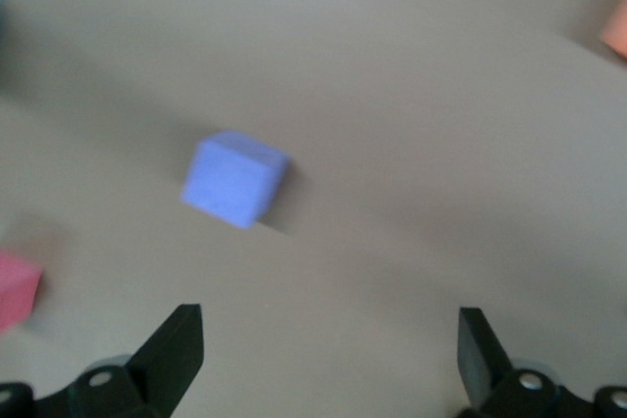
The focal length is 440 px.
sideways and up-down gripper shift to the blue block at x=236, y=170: 9.3 cm left, 2.6 cm up.
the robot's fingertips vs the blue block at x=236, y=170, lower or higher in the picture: Lower.
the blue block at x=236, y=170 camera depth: 36.7 cm.
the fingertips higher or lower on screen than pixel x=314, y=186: Lower.
